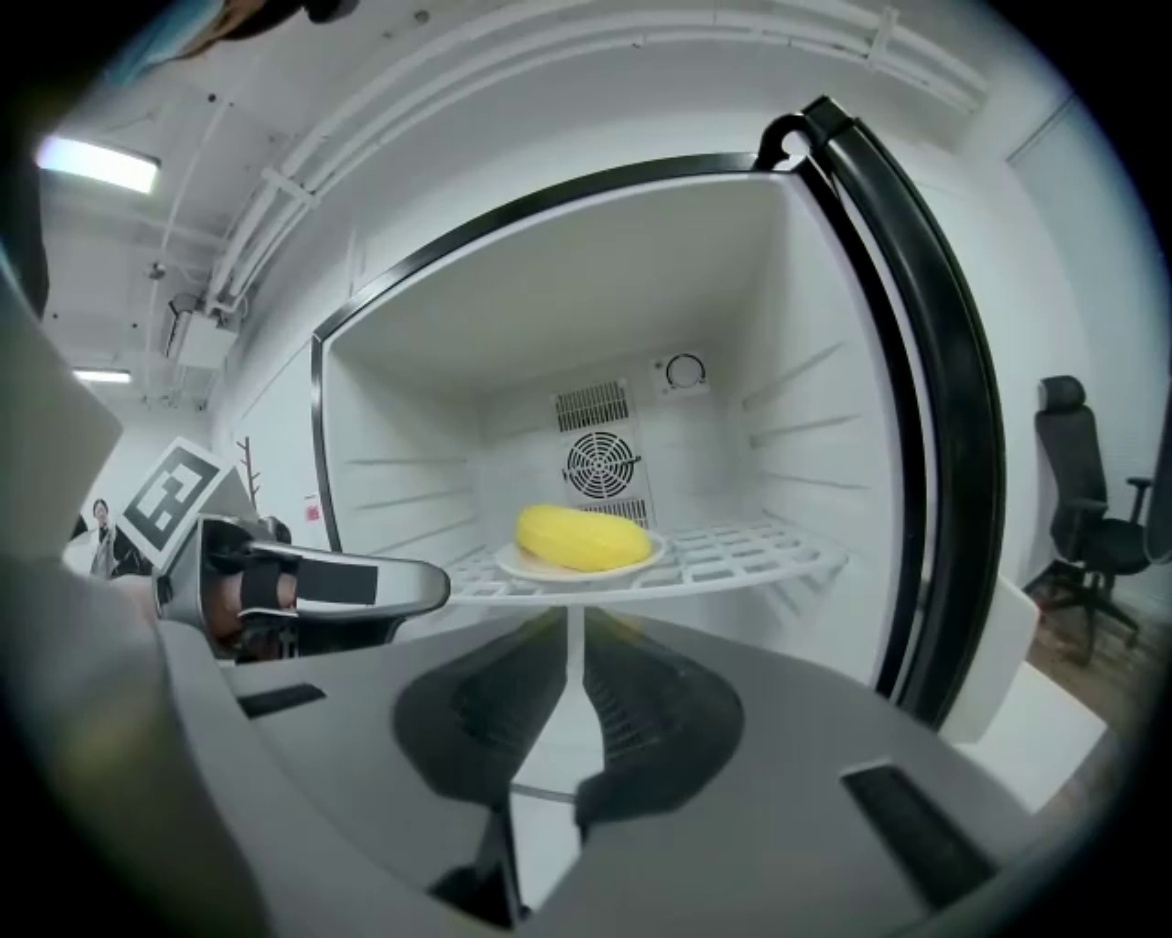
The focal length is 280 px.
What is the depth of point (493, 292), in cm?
18.4
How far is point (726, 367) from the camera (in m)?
0.29
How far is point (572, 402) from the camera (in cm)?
34.6
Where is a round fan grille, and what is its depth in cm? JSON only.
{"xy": [599, 464], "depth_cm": 33.7}
